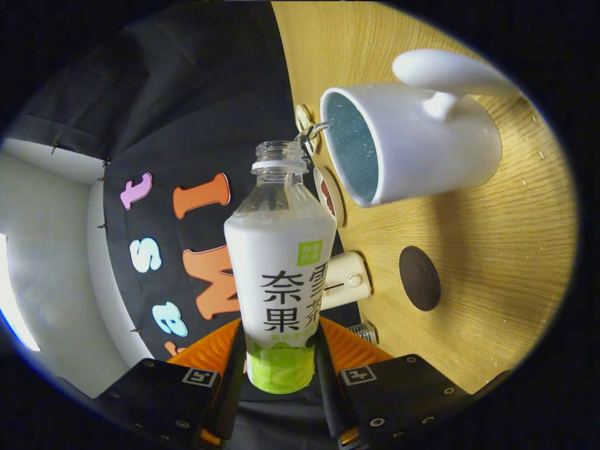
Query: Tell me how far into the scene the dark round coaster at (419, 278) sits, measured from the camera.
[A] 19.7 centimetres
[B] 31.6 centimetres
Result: [A]
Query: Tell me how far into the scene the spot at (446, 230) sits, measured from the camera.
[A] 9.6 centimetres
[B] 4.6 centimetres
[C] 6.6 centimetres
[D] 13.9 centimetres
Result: [D]
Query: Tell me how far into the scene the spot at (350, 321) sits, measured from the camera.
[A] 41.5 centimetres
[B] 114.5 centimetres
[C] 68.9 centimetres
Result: [C]
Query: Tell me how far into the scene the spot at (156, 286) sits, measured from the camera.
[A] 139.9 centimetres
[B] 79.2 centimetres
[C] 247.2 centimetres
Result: [B]
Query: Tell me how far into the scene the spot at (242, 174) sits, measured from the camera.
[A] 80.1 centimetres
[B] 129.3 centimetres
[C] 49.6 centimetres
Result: [A]
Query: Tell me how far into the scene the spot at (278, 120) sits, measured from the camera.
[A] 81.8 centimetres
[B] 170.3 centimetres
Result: [A]
